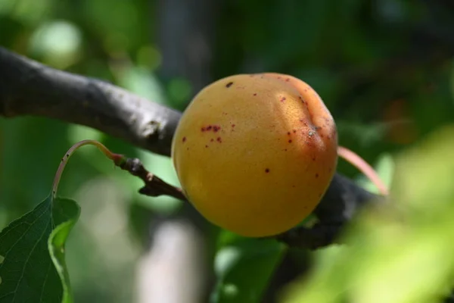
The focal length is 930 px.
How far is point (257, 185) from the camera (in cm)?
24.4
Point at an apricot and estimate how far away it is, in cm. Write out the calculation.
Pixel: (255, 153)
Edges: (196, 207), (317, 94)
Apparent span = √((317 - 196)² + (207 - 94)²) = 166 px
Actual span ≈ 4.4 cm
Distance from the camera = focal length × actual span / apparent span = 930 × 4.4 / 166 = 24.7 cm
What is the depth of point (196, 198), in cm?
25.5
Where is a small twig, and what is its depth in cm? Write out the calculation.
Pixel: (150, 180)
Edges: (121, 161), (187, 200)
Apparent span = √((187 - 121)² + (200 - 161)²) = 77 px
Actual span ≈ 2.2 cm
Distance from the camera = focal length × actual span / apparent span = 930 × 2.2 / 77 = 26.6 cm
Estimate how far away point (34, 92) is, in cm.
27.9
